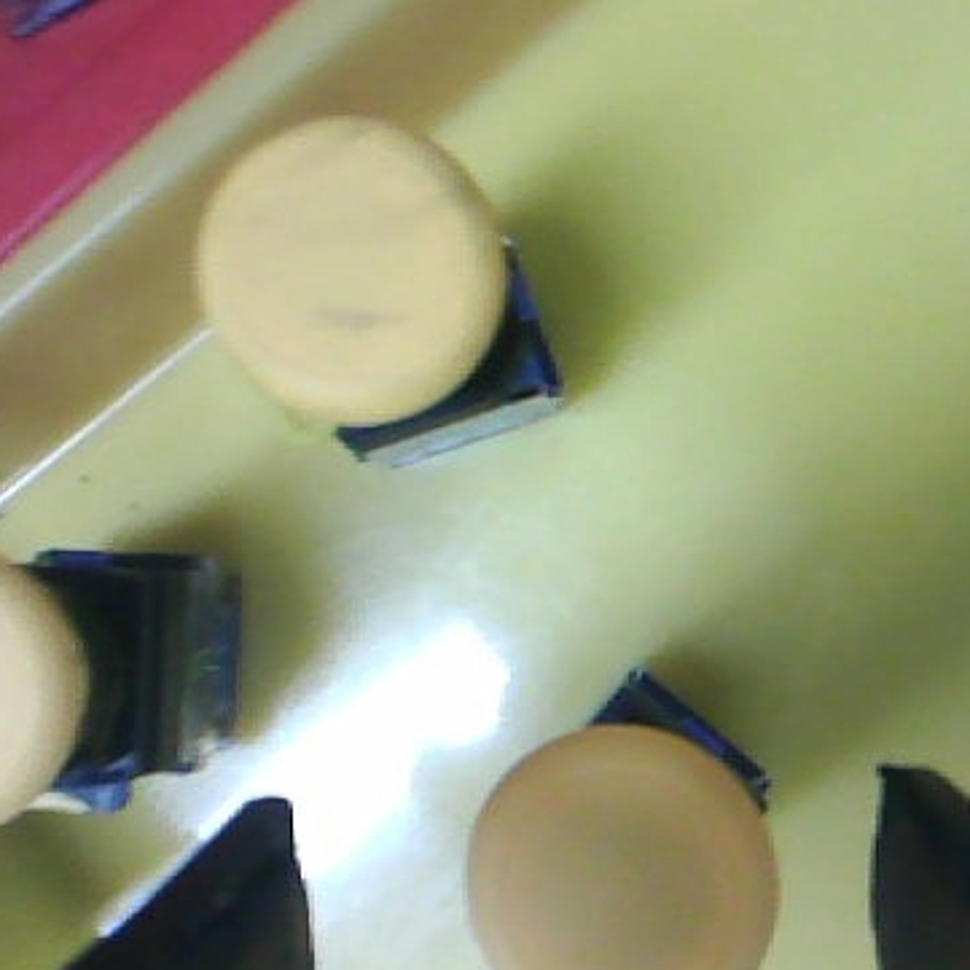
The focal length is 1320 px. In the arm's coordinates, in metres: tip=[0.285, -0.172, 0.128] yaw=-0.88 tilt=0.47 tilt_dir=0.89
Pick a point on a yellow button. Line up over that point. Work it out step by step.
Yellow button: pixel (624, 863)
Where the gripper would land: (645, 827)
Error right in the image ≈ -0.002 m
Error up in the image ≈ -0.004 m
Image right, in the arm's axes = (cos(yaw), sin(yaw)) = (cos(-0.88), sin(-0.88)) = (0.637, -0.771)
Image up, in the arm's axes = (-sin(yaw), cos(yaw)) = (0.771, 0.637)
Move = error right * image right + error up * image up = -0.002 * (0.637, -0.771) + (-0.004) * (0.771, 0.637) = (-0.004, -0.001) m
Goal = tip + move = (0.285, -0.172) + (-0.004, -0.001) = (0.281, -0.173) m
Distance to move = sqrt((-0.004)^2 + (-0.001)^2) = 0.004 m
Lined up before moving (within 0.02 m)? 0.004 < 0.02, so yes
